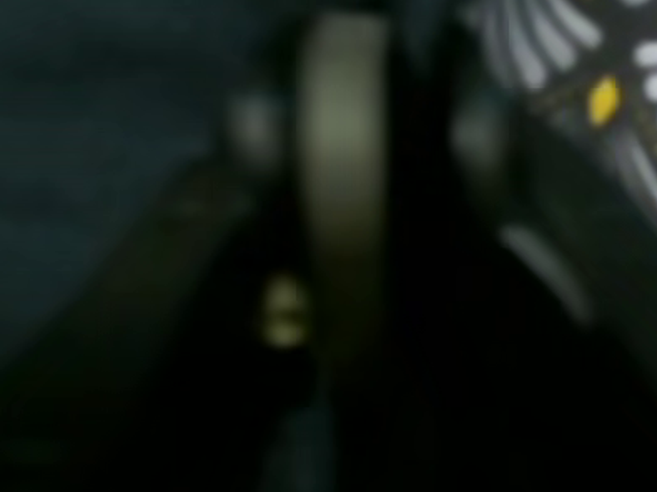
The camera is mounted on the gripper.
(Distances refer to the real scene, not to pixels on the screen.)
Operator: Tell me the distance between point (x=65, y=42) and point (x=12, y=248). Tell me briefly.
Robot: Around 0.029 m.
Operator: What's the camera's distance to point (x=69, y=278)? Tell me briefly.
Robot: About 0.127 m.
Operator: Work out how far point (x=122, y=125) is from the camera's viewpoint. Tell me briefly.
Robot: Point (x=122, y=125) sits about 0.127 m away.
Operator: If I'm looking through this camera, how far away is point (x=12, y=248)? Tell me briefly.
Robot: Maybe 0.129 m.
Operator: Could you estimate how far point (x=222, y=70) is from the camera? Tell me briefly.
Robot: I'd say 0.125 m.
Operator: Give an estimate of the distance between point (x=188, y=92) and point (x=551, y=100). Tell me briefly.
Robot: About 0.049 m, straight-line.
Operator: Depth of point (x=65, y=42) from the viewer? Tell me briefly.
Robot: The depth is 0.129 m.
